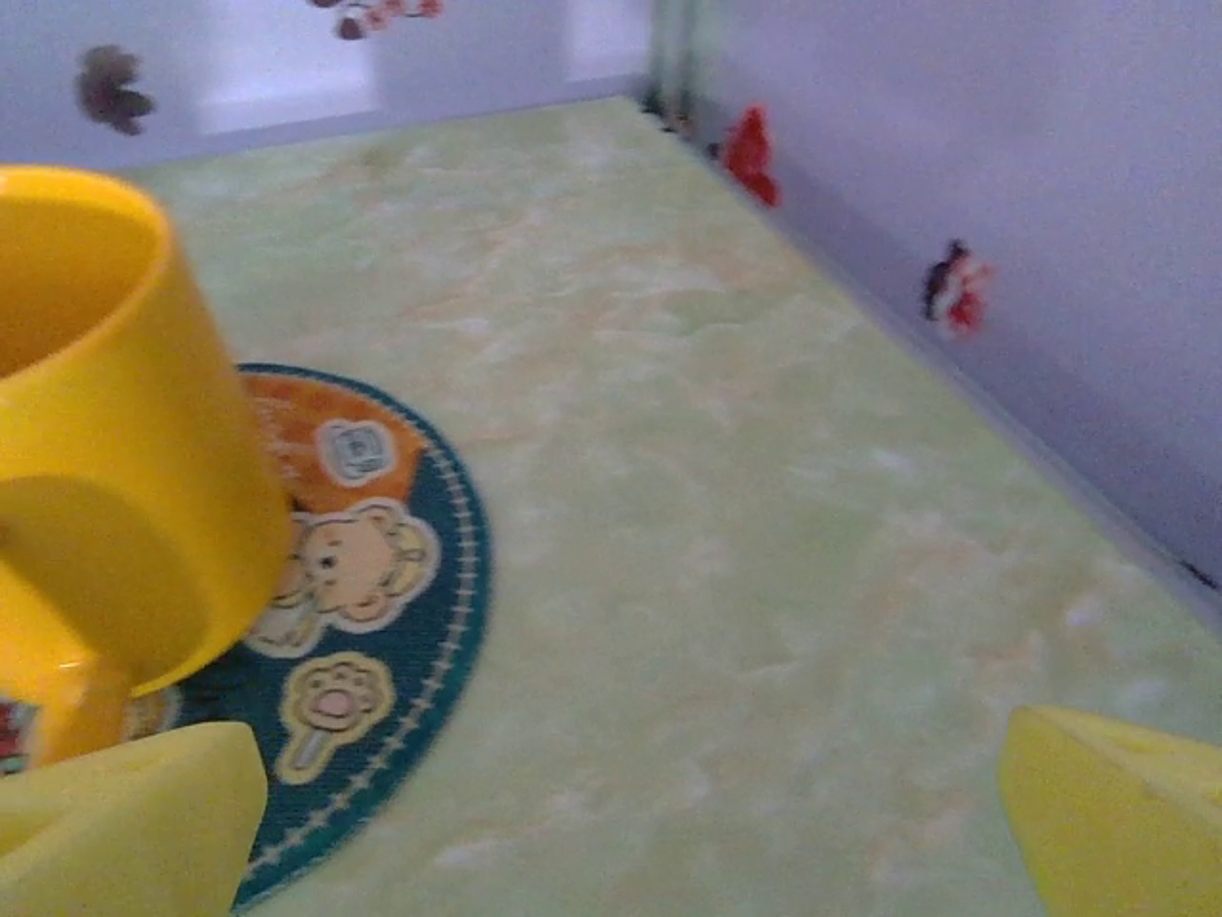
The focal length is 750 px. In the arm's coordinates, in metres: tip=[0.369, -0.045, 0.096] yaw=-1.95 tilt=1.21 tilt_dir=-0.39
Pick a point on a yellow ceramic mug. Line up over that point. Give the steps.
Yellow ceramic mug: at (115, 421)
Where the gripper would land: below the picture
Offset right in the picture ~ -0.088 m
Offset up in the picture ~ 0.055 m
Picture right, in the arm's axes = (cos(yaw), sin(yaw)) = (cos(-1.95), sin(-1.95)) = (-0.370, -0.929)
Picture up, in the arm's axes = (-sin(yaw), cos(yaw)) = (0.929, -0.370)
Move = offset right * picture right + offset up * picture up = -0.088 * (-0.370, -0.929) + 0.055 * (0.929, -0.370) = (0.084, 0.061) m
Target = tip + move = (0.369, -0.045) + (0.084, 0.061) = (0.453, 0.016) m
Distance to move = sqrt(0.084**2 + 0.061**2) = 0.104 m
Lined up to begin with (within 0.02 m)? 0.104 >= 0.02, so no
